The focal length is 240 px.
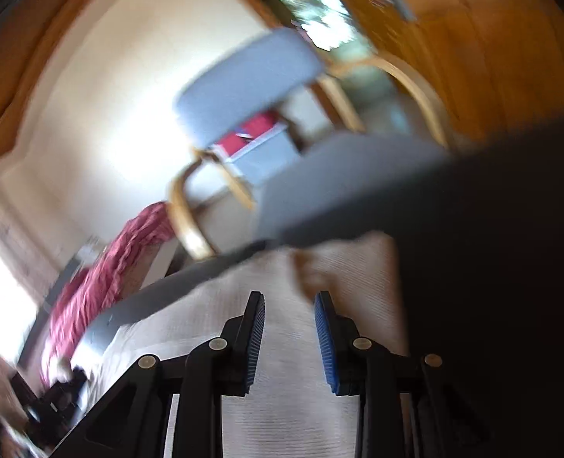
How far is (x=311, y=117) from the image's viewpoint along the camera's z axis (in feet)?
7.319

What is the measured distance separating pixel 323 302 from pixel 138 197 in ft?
10.155

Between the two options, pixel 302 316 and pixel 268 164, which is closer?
pixel 302 316

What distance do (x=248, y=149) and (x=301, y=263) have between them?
1.882 meters

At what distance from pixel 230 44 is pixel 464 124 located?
2.030 m

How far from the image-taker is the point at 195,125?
25.36 inches

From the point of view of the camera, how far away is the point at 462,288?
116mm

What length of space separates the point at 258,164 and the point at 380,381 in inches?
82.13

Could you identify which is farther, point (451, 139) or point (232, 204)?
point (232, 204)

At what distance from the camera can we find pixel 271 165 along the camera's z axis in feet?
6.747

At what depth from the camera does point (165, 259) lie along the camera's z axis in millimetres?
1694

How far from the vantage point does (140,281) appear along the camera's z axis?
135.0 centimetres

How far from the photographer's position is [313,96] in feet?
6.921

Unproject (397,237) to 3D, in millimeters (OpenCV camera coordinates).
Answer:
(94, 6, 180)

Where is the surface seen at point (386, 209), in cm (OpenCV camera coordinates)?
(9.8, -1.9, 21.1)

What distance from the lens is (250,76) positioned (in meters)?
0.605

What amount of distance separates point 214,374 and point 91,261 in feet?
12.106

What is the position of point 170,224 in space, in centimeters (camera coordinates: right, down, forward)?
(-94.7, -4.3, 189.8)

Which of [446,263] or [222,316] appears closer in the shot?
[446,263]

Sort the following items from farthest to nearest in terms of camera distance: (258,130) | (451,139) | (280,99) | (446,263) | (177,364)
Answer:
(258,130) → (280,99) → (451,139) → (446,263) → (177,364)

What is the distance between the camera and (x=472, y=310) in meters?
0.102

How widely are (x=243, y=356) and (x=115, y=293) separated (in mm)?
1449

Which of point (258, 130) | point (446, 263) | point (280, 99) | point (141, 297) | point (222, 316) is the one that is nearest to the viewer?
point (446, 263)
